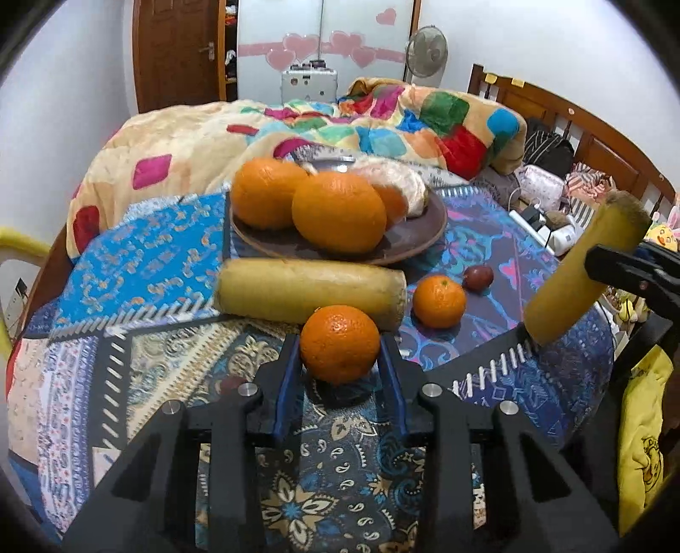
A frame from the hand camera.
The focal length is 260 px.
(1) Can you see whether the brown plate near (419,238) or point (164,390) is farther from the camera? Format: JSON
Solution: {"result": "brown plate near (419,238)"}
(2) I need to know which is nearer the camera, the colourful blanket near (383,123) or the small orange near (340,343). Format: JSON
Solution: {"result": "small orange"}
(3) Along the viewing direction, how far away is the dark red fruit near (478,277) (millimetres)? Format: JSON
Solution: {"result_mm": 174}
